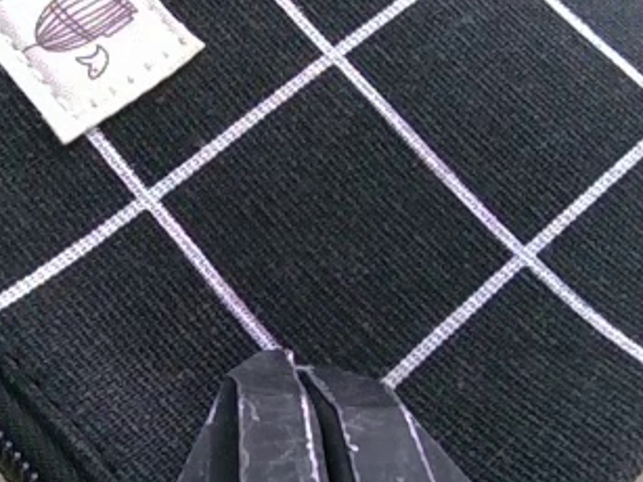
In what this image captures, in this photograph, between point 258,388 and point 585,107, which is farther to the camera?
point 585,107

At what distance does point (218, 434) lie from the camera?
0.265ft

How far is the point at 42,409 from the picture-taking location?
0.091 meters

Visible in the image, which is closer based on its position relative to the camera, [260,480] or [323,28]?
[260,480]

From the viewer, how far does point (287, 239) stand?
109mm

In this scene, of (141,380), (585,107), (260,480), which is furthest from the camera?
(585,107)

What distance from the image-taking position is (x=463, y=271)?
11.2 cm

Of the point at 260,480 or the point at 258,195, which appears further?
the point at 258,195

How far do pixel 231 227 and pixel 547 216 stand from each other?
0.143 ft

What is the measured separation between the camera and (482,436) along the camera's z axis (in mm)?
102

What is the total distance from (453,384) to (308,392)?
0.076 ft

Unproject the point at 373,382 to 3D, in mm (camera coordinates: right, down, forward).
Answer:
(6, 16, 93)

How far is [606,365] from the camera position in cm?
10.9

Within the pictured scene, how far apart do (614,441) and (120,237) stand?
6.7 cm

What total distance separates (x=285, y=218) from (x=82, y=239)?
2.7 centimetres

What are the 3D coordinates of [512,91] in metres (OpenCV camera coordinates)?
(0.027, -0.022, 0.125)

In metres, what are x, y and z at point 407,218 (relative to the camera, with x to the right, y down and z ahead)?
(0.011, -0.003, 0.113)

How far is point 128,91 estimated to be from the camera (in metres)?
0.112

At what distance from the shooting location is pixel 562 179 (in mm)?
121

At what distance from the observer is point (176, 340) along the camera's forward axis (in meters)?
0.099

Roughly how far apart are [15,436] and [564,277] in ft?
0.240

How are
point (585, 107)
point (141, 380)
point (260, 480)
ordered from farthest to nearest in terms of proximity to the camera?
point (585, 107) > point (141, 380) > point (260, 480)
